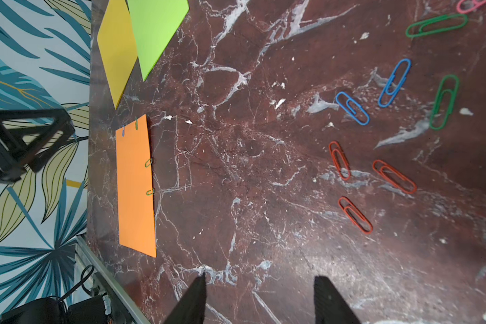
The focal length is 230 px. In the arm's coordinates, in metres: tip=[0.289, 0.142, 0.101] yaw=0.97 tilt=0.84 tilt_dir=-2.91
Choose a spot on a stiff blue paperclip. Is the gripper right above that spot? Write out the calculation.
Stiff blue paperclip: pixel (346, 106)
Spot straight below the gripper: (340, 239)
Gap right in the picture ≈ 0.007 m
Gap up in the picture ≈ 0.089 m
Picture right, in the arm's axes = (cos(yaw), sin(yaw)) = (cos(0.97), sin(0.97)) = (0.565, 0.825)
Picture up, in the arm's axes = (-sin(yaw), cos(yaw)) = (-0.825, 0.565)
Move = gap right × picture right + gap up × picture up = 0.007 × (0.565, 0.825) + 0.089 × (-0.825, 0.565) = (-0.069, 0.056) m
New position = tip + move = (0.289, 0.142) + (-0.069, 0.056) = (0.220, 0.198) m
Length of the move = √((-0.069)² + 0.056²) = 0.089 m
Lined up (within 0.02 m)? 0.089 ≥ 0.02, so no
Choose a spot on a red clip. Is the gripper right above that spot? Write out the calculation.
Red clip: pixel (384, 166)
Spot straight below the gripper: (340, 239)
Gap right in the picture ≈ 0.030 m
Gap up in the picture ≈ 0.050 m
Picture right, in the arm's axes = (cos(yaw), sin(yaw)) = (cos(0.97), sin(0.97)) = (0.565, 0.825)
Picture up, in the arm's axes = (-sin(yaw), cos(yaw)) = (-0.825, 0.565)
Move = gap right × picture right + gap up × picture up = 0.030 × (0.565, 0.825) + 0.050 × (-0.825, 0.565) = (-0.024, 0.053) m
New position = tip + move = (0.289, 0.142) + (-0.024, 0.053) = (0.265, 0.195) m
Length of the move = √((-0.024)² + 0.053²) = 0.058 m
Lined up (within 0.02 m)? 0.058 ≥ 0.02, so no
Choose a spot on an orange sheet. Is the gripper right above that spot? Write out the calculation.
Orange sheet: pixel (132, 145)
Spot straight below the gripper: (340, 239)
Gap right in the picture ≈ -0.371 m
Gap up in the picture ≈ 0.088 m
Picture right, in the arm's axes = (cos(yaw), sin(yaw)) = (cos(0.97), sin(0.97)) = (0.565, 0.825)
Picture up, in the arm's axes = (-sin(yaw), cos(yaw)) = (-0.825, 0.565)
Move = gap right × picture right + gap up × picture up = -0.371 × (0.565, 0.825) + 0.088 × (-0.825, 0.565) = (-0.282, -0.256) m
New position = tip + move = (0.289, 0.142) + (-0.282, -0.256) = (0.007, -0.114) m
Length of the move = √((-0.282)² + (-0.256)²) = 0.381 m
Lined up (within 0.02 m)? 0.381 ≥ 0.02, so no
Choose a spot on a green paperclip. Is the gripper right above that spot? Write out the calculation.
Green paperclip: pixel (443, 18)
Spot straight below the gripper: (340, 239)
Gap right in the picture ≈ 0.063 m
Gap up in the picture ≈ 0.128 m
Picture right, in the arm's axes = (cos(yaw), sin(yaw)) = (cos(0.97), sin(0.97)) = (0.565, 0.825)
Picture up, in the arm's axes = (-sin(yaw), cos(yaw)) = (-0.825, 0.565)
Move = gap right × picture right + gap up × picture up = 0.063 × (0.565, 0.825) + 0.128 × (-0.825, 0.565) = (-0.070, 0.124) m
New position = tip + move = (0.289, 0.142) + (-0.070, 0.124) = (0.219, 0.266) m
Length of the move = √((-0.070)² + 0.124²) = 0.142 m
Lined up (within 0.02 m)? 0.142 ≥ 0.02, so no
